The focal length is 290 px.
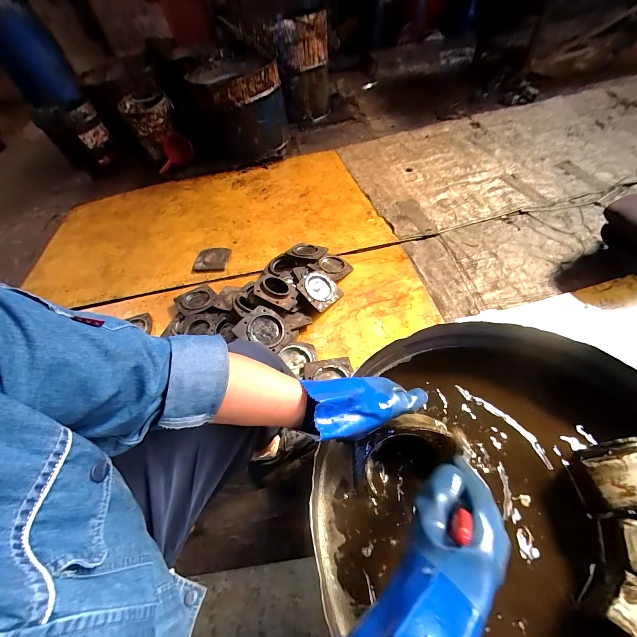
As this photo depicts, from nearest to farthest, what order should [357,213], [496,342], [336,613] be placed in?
[336,613], [496,342], [357,213]

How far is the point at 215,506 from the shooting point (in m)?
0.743

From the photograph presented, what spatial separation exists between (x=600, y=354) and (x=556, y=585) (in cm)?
34.4

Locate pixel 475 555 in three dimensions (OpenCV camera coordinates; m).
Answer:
(0.139, 0.210, 0.255)

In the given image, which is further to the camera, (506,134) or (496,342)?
(506,134)

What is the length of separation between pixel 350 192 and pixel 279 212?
0.472 metres

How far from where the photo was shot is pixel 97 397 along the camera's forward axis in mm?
238

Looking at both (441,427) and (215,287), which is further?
(215,287)

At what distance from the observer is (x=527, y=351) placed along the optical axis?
1.746 ft

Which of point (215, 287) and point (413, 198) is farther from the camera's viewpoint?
point (413, 198)

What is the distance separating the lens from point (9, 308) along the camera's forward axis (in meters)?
0.200

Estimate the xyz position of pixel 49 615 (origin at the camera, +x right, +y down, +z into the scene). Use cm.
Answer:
(-15.5, 17.2, 16.6)

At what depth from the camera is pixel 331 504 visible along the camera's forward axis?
45.7cm

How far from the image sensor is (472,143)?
215.2 centimetres

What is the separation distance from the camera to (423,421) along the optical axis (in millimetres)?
470

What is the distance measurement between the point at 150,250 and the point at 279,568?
1.550 m

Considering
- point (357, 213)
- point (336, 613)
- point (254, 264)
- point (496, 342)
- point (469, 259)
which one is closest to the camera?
point (336, 613)

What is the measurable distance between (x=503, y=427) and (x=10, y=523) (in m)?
0.602

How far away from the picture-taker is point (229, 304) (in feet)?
3.871

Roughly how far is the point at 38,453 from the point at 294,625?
2.208 ft

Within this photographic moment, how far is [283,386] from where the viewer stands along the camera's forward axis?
368 millimetres

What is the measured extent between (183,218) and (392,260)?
1395mm

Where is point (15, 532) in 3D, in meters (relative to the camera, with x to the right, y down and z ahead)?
(-0.189, 0.134, 0.180)
